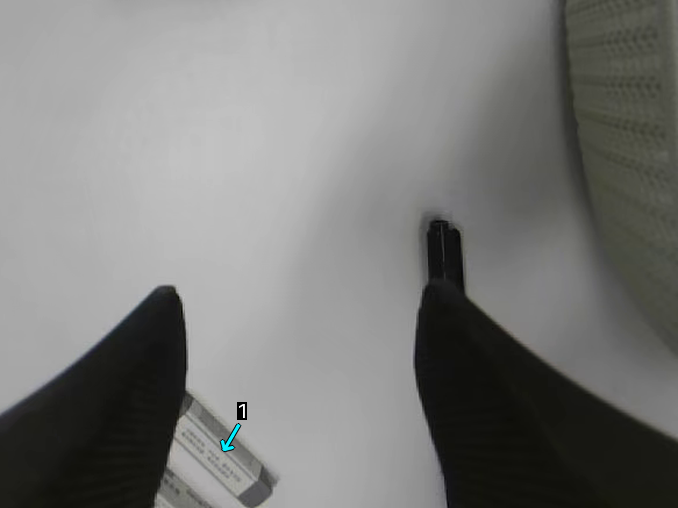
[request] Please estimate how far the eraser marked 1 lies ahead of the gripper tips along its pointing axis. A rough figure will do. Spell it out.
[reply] eighty-seven millimetres
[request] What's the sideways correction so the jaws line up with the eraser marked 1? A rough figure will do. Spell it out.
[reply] left: thirty-three millimetres
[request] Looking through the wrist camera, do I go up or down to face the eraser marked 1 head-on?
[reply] down
